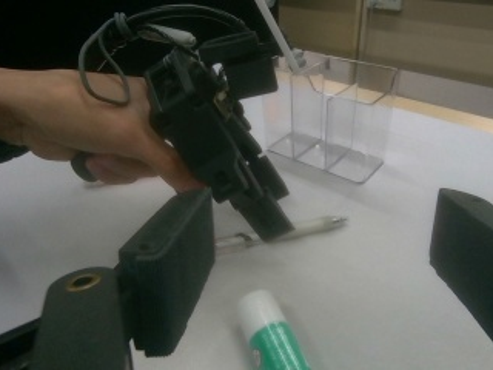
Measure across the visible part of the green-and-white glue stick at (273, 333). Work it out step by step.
True size ~ 2.4 cm
Endpoints: (249, 346), (289, 326)
Size in pixels = sqrt((289 - 249)**2 + (346 - 326)**2) = 45 px
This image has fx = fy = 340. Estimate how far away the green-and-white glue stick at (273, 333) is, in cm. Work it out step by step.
Depth = focal length * true size / size in pixels = 340 * 2.4 / 45 = 18.1 cm
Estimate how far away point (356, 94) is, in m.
0.351
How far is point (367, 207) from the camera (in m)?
0.309
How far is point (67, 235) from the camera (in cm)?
28.4
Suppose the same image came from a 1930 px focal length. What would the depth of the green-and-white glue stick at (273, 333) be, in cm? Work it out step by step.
Depth = focal length * true size / size in pixels = 1930 * 2.4 / 45 = 102.9 cm
